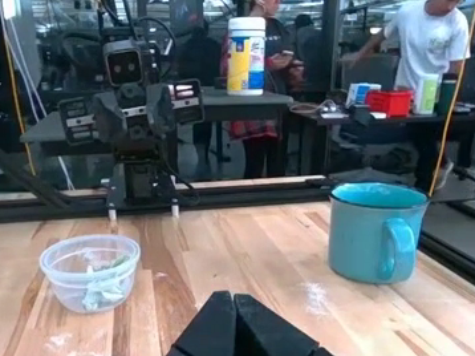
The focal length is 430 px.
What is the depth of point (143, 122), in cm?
56.6
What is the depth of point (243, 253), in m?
0.587
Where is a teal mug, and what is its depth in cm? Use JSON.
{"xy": [377, 209], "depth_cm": 45.9}
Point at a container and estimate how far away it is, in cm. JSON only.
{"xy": [247, 27], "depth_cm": 126.4}
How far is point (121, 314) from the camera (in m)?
0.450
